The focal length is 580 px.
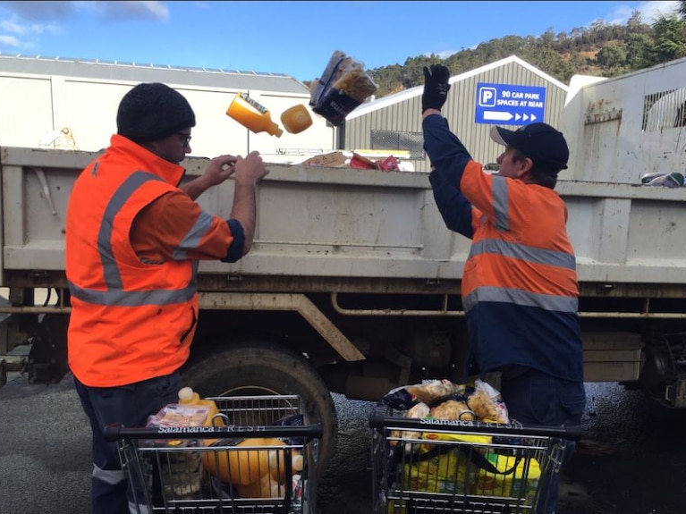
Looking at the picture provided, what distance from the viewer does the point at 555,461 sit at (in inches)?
68.1

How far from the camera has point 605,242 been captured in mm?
3104

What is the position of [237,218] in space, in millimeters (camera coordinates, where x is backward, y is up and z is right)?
(-2065, 137, -375)

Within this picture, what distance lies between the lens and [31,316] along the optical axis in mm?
2818

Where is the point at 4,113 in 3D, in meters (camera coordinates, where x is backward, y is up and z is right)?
(-8.50, 2.09, -4.94)

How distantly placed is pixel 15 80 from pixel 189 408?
8.53 metres

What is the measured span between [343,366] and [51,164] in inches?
71.9

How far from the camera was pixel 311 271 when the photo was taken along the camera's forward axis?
2786 mm

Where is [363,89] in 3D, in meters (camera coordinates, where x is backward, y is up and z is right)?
(-2.74, 0.79, 0.10)

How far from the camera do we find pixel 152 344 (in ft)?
6.33

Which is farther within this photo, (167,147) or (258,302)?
(258,302)

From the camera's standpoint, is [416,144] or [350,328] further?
[416,144]

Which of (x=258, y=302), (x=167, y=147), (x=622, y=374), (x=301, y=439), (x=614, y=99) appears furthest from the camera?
(x=614, y=99)

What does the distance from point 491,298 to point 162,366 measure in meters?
1.23

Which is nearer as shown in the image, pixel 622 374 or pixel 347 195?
pixel 347 195

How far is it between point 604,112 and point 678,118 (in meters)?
0.66

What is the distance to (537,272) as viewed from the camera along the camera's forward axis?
2186mm

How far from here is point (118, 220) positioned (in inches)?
71.5

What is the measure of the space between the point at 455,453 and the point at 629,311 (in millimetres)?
2230

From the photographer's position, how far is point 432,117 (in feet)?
7.46

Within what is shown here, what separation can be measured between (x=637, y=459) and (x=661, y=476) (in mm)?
239

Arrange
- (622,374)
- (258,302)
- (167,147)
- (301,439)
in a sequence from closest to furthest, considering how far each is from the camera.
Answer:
(301,439), (167,147), (258,302), (622,374)

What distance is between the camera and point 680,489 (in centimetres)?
362
